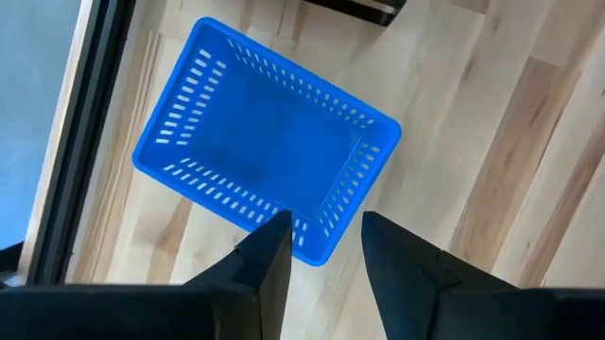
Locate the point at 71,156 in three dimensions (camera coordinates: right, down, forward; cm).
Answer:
(-20.2, -1.4, 26.2)

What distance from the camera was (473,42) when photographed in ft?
0.813

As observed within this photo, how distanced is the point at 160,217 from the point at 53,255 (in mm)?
100

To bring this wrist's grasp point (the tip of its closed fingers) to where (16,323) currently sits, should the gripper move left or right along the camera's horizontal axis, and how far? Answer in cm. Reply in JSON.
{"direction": "left", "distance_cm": 4.2}

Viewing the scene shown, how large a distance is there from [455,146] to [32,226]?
0.387 metres

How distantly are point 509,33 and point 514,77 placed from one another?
0.118ft

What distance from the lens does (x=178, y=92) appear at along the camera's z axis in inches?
8.51

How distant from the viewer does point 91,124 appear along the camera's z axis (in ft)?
0.848

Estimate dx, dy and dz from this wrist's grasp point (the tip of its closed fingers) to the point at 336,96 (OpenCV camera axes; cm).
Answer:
(1.1, -7.0, 9.4)

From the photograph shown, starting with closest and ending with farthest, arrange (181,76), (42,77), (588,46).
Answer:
(181,76)
(588,46)
(42,77)

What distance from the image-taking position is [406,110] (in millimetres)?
256

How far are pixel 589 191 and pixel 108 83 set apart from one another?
42.1 centimetres

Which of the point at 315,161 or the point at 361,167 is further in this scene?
the point at 315,161

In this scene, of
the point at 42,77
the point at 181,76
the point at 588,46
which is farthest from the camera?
the point at 42,77

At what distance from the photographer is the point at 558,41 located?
245mm

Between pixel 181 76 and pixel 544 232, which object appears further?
pixel 544 232

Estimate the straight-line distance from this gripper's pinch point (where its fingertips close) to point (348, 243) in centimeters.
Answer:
17.0

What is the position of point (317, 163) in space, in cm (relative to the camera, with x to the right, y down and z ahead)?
(1.1, -0.8, 26.2)

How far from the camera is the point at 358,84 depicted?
25.6 centimetres

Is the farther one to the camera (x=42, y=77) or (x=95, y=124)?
(x=42, y=77)

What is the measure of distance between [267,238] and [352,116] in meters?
0.167

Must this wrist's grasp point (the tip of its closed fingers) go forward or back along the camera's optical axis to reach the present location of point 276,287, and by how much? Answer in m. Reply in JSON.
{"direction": "back", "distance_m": 0.037}

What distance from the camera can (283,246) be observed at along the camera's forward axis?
7.9cm

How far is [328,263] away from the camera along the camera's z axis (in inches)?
10.83

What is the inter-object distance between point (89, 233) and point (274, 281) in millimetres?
291

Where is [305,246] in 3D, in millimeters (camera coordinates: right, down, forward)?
(1, 54, 225)

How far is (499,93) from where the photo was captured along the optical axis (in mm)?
251
